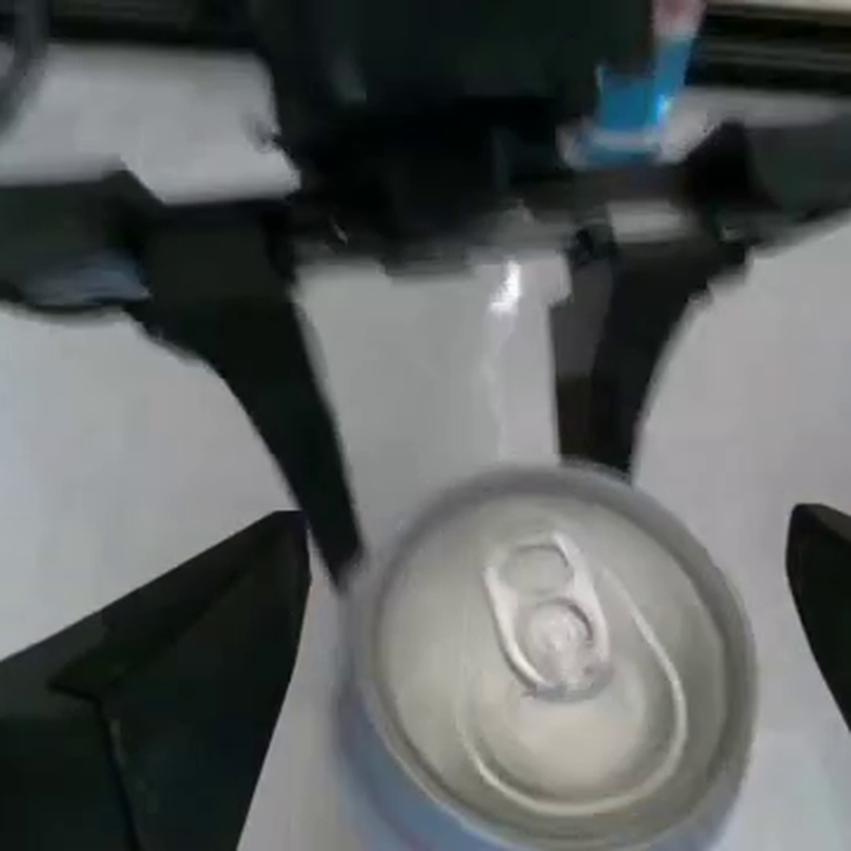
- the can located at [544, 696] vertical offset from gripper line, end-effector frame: 26 mm down
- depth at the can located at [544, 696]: 120 mm
